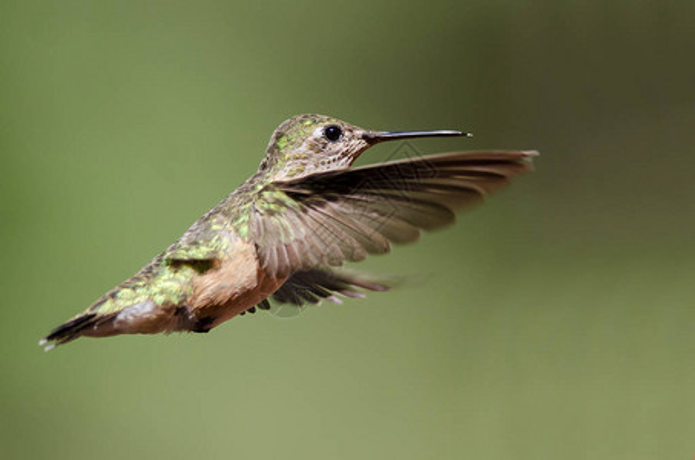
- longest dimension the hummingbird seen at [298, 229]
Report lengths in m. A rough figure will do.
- I'd put the hummingbird seen at [298, 229] at 0.09 metres.
